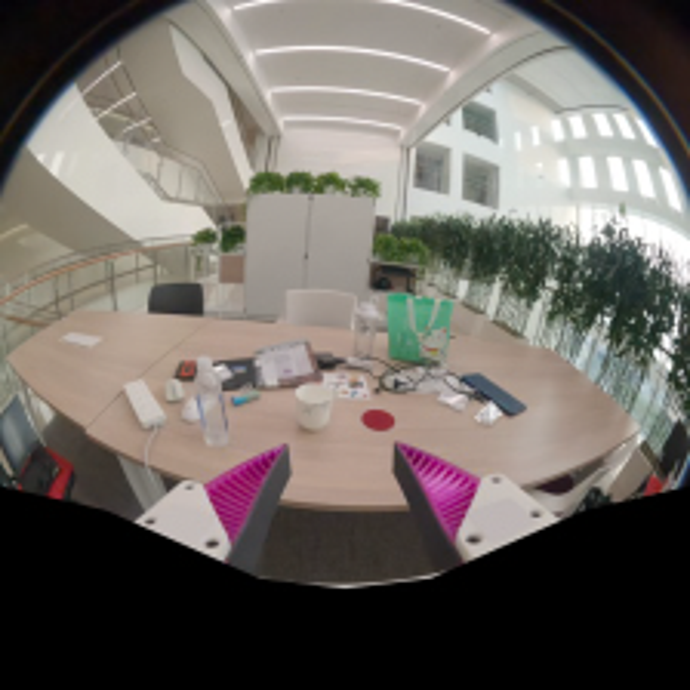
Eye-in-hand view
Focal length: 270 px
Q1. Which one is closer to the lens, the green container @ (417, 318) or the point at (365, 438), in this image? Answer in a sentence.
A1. When the green container @ (417, 318) and the point at (365, 438) are compared by distance to the camera, the closer is the point at (365, 438).

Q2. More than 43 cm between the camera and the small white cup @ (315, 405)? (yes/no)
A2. yes

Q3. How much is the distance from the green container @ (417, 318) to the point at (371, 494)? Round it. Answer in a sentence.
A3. The direct distance between the green container @ (417, 318) and the point at (371, 494) works out to 72 cm.

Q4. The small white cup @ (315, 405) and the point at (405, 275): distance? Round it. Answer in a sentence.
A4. Measured point to point, the small white cup @ (315, 405) and the point at (405, 275) are 341 cm apart.

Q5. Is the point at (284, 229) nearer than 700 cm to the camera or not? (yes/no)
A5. yes

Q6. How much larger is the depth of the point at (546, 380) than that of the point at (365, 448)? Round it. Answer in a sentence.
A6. The extra depth of the point at (546, 380) over the point at (365, 448) is 42 cm.

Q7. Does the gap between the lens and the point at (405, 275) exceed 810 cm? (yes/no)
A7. no

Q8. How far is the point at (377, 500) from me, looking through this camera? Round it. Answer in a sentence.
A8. The estimated depth of the point at (377, 500) from the camera is 45 cm.

